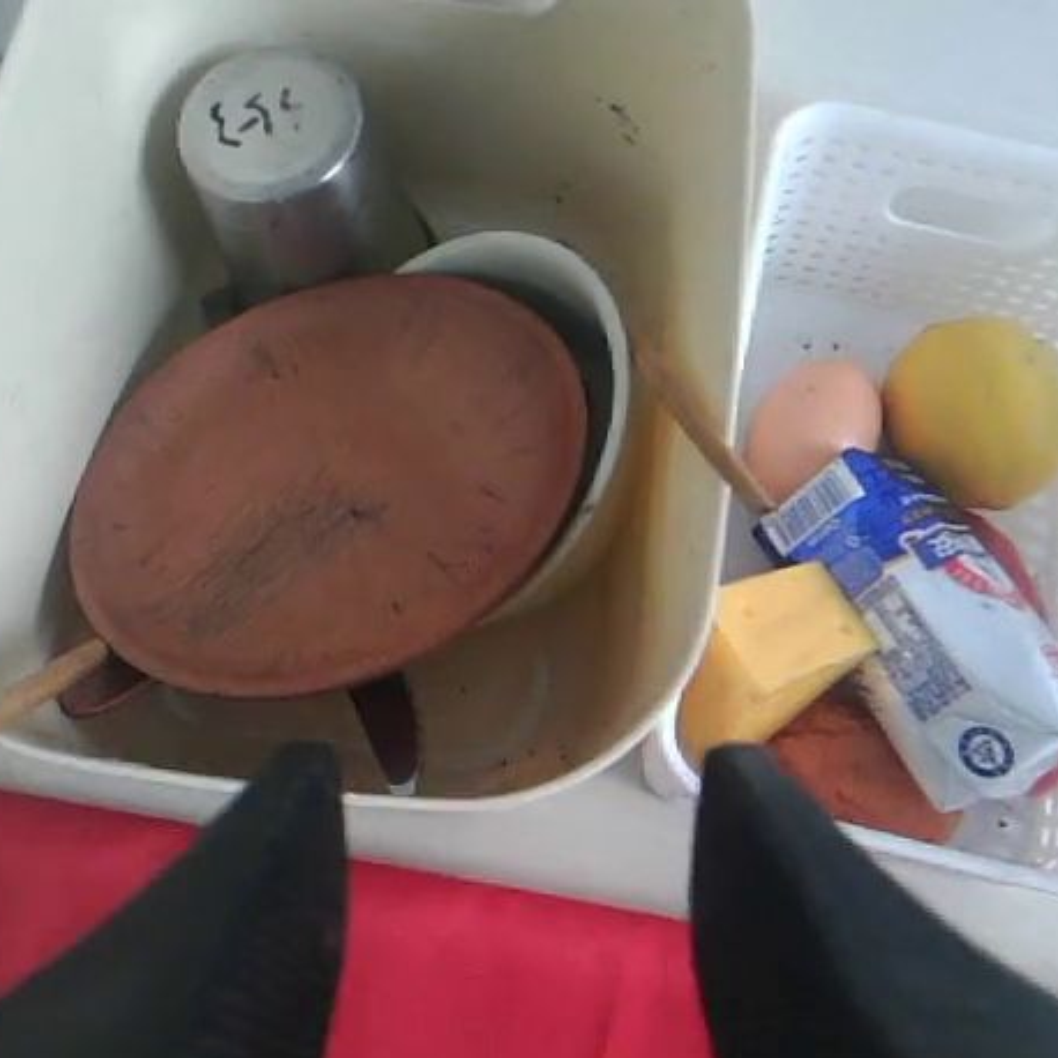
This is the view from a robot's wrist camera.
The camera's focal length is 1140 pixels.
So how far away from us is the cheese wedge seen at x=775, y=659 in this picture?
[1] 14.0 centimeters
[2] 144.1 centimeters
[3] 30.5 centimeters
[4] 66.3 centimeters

3

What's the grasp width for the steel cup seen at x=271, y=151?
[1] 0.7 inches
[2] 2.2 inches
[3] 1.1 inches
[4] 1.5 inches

2

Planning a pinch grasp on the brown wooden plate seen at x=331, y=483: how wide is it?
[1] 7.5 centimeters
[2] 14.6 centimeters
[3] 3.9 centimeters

2

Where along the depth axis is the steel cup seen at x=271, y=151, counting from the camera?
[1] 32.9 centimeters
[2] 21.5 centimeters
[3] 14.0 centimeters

1

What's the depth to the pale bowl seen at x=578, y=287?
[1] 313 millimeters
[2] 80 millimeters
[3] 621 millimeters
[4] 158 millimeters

1

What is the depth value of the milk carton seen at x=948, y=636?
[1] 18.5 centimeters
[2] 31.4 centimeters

2

